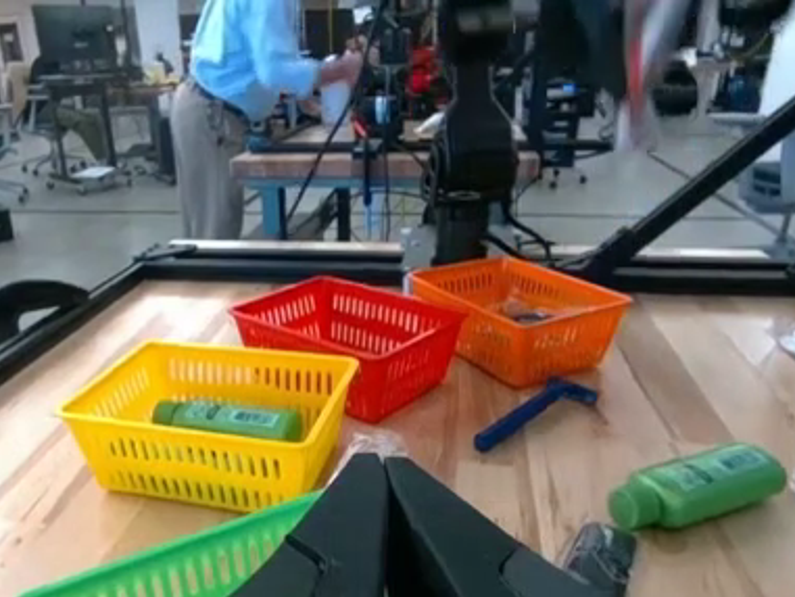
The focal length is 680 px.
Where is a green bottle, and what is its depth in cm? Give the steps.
Position in the image: (718, 481)
Edges: (610, 513), (779, 464)
Apparent span = √((779 - 610)² + (513 - 464)²) = 176 px
True span ≈ 9.7 cm
Depth = focal length × true span / apparent span = 680 × 9.7 / 176 = 37.5 cm
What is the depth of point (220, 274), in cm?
79.0
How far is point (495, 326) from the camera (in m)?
0.496
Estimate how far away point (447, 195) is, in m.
0.687
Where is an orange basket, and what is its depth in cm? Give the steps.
Position in the image: (524, 353)
Edges: (412, 286), (603, 352)
Apparent span = √((603 - 412)² + (352 - 286)²) = 202 px
True span ≈ 15.9 cm
Depth = focal length × true span / apparent span = 680 × 15.9 / 202 = 53.5 cm
